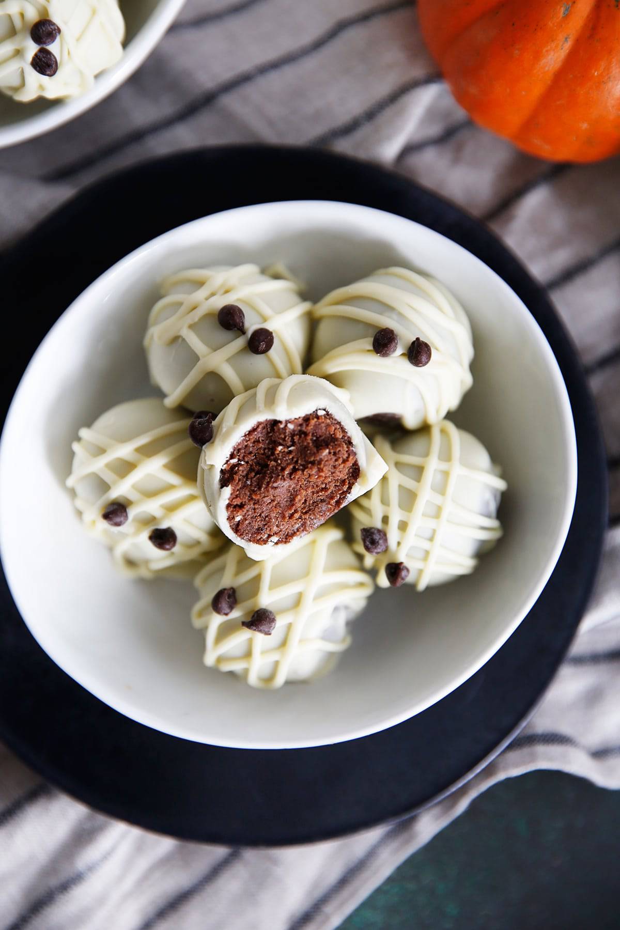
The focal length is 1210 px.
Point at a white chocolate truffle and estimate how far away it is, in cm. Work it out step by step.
Location: (283, 462)
Edges: (217, 524), (349, 404)
Span in the image = √((349 - 217)² + (524 - 404)²) = 178 px
Actual span ≈ 3.3 cm
Distance from the camera = focal length · actual span / span in the image = 1210 · 3.3 / 178 = 22.4 cm
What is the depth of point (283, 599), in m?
0.240
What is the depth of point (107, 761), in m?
0.258
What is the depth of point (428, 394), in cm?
23.7
